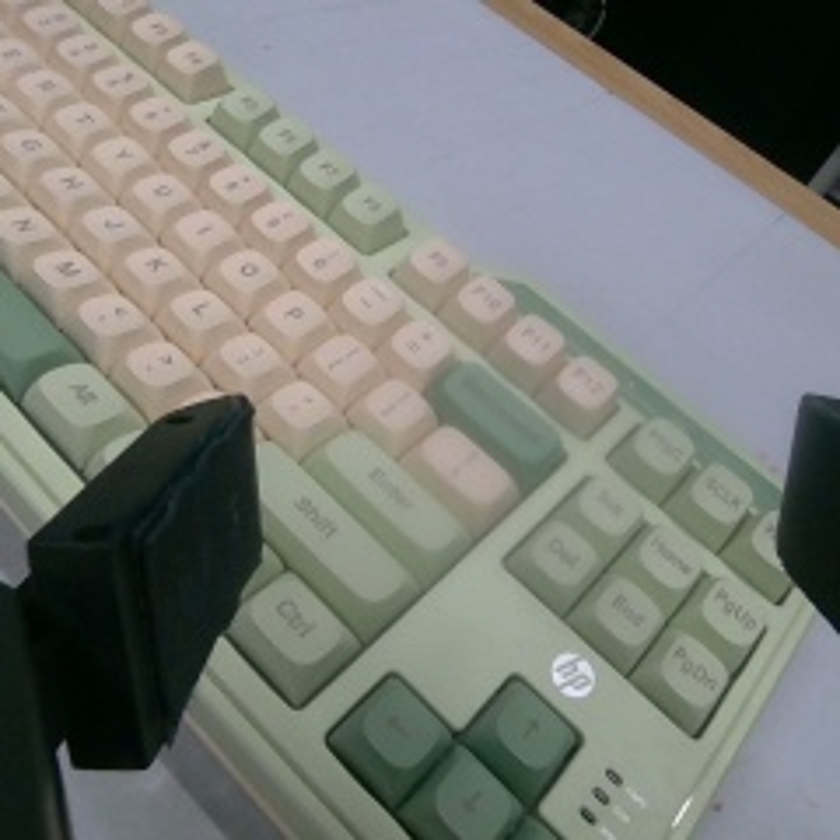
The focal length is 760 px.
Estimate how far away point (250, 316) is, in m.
0.202
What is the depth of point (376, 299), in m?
0.210
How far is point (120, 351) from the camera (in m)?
0.181
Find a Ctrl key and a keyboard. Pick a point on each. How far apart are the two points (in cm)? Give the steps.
Ctrl key: pixel (295, 638), depth ≈ 14.9 cm
Keyboard: pixel (99, 246), depth ≈ 19.8 cm
Gap across the image ≈ 10.8 cm
Depth gap = 19.8 − 14.9 = 4.9 cm
Distance = √(gap across the image² + depth gap²) = √(10.8² + 4.9²) = 11.9 cm
